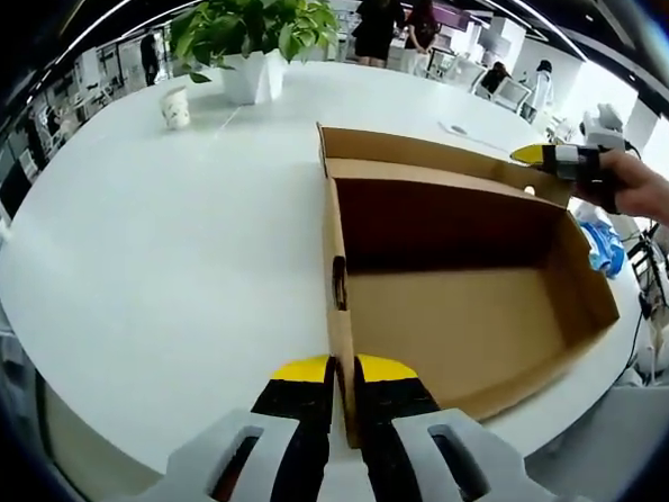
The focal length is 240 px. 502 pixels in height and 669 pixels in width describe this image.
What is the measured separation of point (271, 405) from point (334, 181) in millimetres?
125

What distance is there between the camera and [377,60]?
1.995 metres

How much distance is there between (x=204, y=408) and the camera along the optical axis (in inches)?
5.30

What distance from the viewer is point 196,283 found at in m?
0.194

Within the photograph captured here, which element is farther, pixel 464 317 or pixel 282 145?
pixel 282 145

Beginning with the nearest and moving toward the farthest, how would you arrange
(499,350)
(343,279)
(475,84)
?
1. (343,279)
2. (499,350)
3. (475,84)

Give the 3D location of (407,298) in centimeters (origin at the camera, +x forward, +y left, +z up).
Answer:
(18.7, -6.0, -4.0)

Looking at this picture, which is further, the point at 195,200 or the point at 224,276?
the point at 195,200

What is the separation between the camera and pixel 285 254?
220mm

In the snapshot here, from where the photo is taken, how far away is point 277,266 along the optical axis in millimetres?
212

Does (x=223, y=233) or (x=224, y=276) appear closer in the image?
(x=224, y=276)

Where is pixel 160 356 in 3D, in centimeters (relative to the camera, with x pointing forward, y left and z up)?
(15.0, 15.3, -9.1)

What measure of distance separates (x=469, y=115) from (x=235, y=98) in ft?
2.104

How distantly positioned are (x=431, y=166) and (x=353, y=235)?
0.615ft

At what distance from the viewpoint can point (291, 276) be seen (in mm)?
208

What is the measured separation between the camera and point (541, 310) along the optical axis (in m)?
0.184

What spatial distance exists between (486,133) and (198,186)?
0.658m

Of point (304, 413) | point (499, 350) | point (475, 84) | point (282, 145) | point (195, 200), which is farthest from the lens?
point (475, 84)

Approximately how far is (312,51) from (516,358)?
10.667 ft

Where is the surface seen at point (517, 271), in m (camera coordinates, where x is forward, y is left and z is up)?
(0.209, -0.206, -0.024)

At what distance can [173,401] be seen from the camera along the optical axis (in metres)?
0.131

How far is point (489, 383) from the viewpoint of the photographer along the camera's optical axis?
0.145 meters

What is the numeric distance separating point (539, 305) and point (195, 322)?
1.146ft
